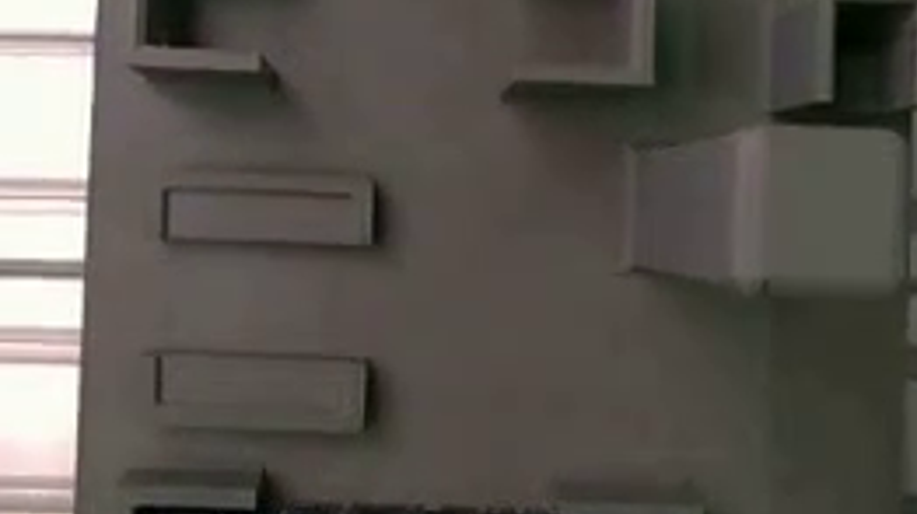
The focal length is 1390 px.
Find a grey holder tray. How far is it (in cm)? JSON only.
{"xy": [484, 291], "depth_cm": 36.3}
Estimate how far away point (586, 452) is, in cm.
36.2
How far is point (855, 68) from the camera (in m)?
0.35
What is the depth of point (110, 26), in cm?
36.7
